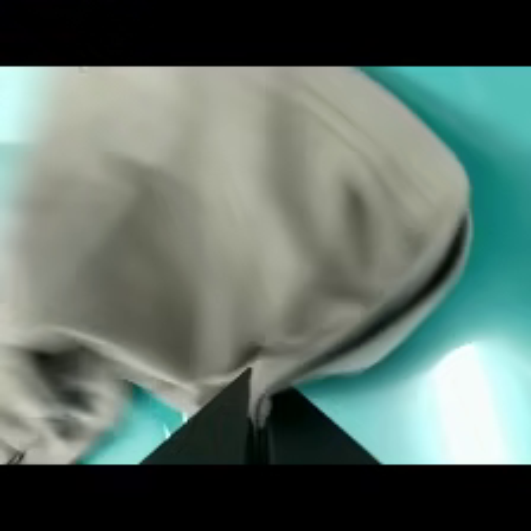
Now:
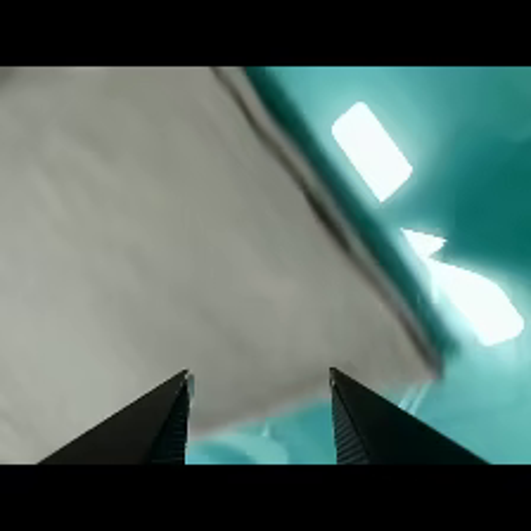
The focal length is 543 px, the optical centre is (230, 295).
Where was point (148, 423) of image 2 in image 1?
on the gripper
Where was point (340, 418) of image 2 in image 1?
on the gripper
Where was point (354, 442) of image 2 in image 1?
on the gripper
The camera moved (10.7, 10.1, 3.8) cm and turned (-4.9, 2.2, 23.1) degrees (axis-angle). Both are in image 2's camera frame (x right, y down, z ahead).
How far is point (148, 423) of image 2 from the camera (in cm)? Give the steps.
Same point in image 1: it moves with the camera, so can't triangulate
Estimated depth ~ 12.6 cm
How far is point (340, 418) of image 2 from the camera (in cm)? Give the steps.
Same point in image 1: it moves with the camera, so can't triangulate
Estimated depth ~ 15.0 cm
